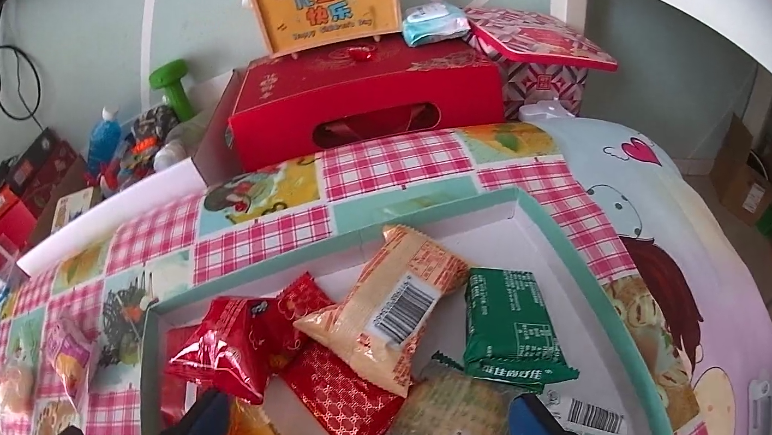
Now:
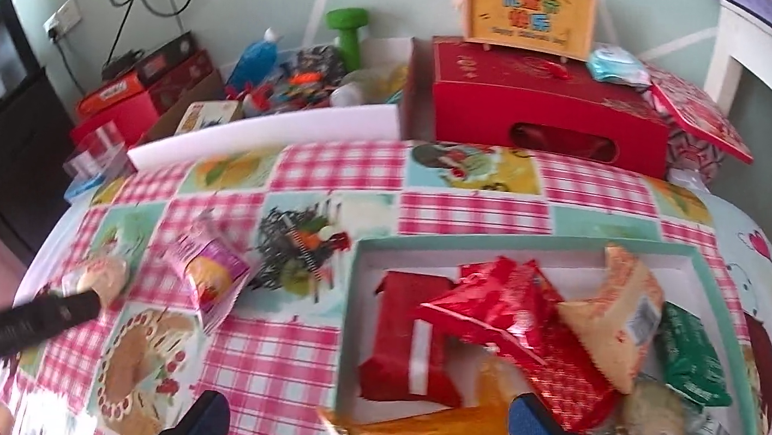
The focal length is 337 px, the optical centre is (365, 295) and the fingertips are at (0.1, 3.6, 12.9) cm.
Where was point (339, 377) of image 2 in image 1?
[143, 433]
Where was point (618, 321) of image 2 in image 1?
[358, 323]
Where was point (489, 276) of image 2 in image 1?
[208, 319]
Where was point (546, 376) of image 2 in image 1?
[316, 394]
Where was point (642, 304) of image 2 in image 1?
[400, 291]
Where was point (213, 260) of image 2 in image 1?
[67, 354]
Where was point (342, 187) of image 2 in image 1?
[153, 255]
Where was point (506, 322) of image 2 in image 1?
[226, 360]
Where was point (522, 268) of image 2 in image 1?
[234, 304]
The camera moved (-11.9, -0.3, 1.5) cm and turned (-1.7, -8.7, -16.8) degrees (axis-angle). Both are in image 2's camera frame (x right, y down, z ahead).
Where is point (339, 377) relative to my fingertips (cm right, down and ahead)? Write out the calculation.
In image 1: (143, 433)
Lens distortion: too large to triangulate
Depth by eye ≈ 17.8 cm
Right of the camera = (x - centre x) * depth / focal length = (339 - 365) * 17.8 / 337 = -1.4 cm
Down from the camera = (y - centre y) * depth / focal length = (377 - 295) * 17.8 / 337 = 4.3 cm
Offset = (right, down, depth) - fingertips = (-1.4, 4.3, 17.8) - (0.1, 3.6, 12.9) = (-1.5, 0.7, 4.9) cm
Between the fingers? no
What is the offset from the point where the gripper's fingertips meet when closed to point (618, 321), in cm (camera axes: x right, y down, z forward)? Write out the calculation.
In image 1: (358, 323)
Lens distortion: too large to triangulate
Depth by eye ≈ 14.4 cm
Right of the camera ≈ 13.7 cm
Down from the camera ≈ 1.4 cm
Offset = (right, down, depth) - fingertips = (13.7, 1.4, 14.4) - (0.1, 3.6, 12.9) = (13.6, -2.2, 1.5) cm
Between the fingers? no
